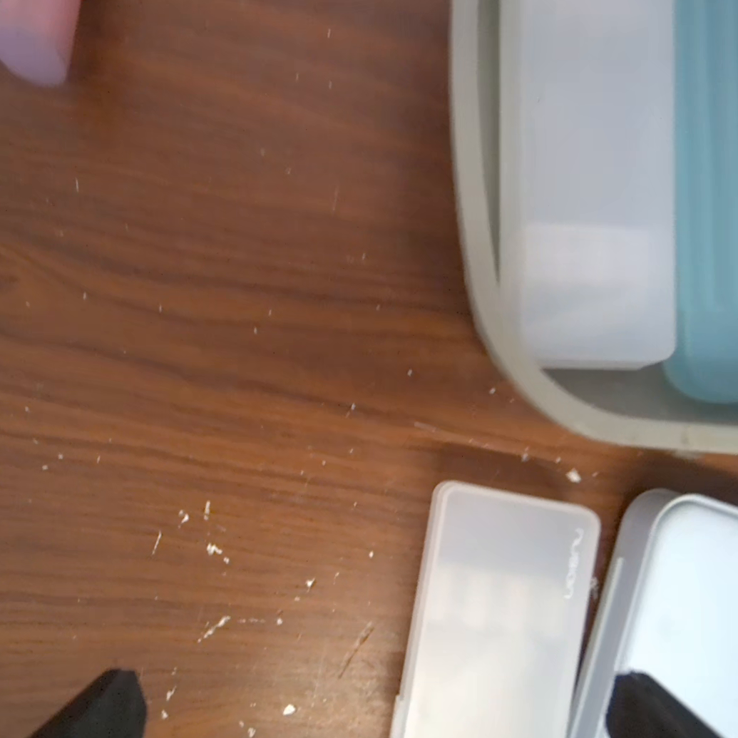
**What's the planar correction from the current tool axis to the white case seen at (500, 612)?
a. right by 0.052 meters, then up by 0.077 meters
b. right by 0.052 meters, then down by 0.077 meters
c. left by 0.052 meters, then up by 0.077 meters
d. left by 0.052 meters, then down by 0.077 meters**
b

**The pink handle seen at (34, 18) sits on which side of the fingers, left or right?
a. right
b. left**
b

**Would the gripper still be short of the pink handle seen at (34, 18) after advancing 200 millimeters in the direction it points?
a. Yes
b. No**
b

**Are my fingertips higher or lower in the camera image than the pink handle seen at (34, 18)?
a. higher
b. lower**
b

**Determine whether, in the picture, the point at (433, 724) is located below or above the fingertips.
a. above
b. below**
b

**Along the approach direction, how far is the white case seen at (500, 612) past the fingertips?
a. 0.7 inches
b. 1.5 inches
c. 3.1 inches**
c

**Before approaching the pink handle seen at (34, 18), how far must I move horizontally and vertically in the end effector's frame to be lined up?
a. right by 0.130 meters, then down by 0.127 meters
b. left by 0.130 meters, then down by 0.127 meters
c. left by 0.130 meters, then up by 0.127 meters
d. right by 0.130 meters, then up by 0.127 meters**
c

